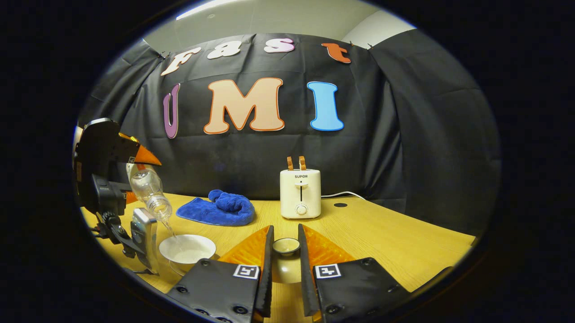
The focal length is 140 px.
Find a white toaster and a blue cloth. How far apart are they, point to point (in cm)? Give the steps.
White toaster: pixel (300, 182), depth ≈ 45.1 cm
Blue cloth: pixel (228, 211), depth ≈ 46.7 cm
Difference in the image plane ≈ 28.6 cm
Depth difference = 46.7 - 45.1 = 1.6 cm
Total distance = sqrt(difference in the image plane^2 + depth difference^2) = sqrt(28.6^2 + 1.6^2) = 28.6 cm
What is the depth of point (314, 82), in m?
0.671
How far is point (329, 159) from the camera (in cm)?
68.7
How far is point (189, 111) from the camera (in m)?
0.601
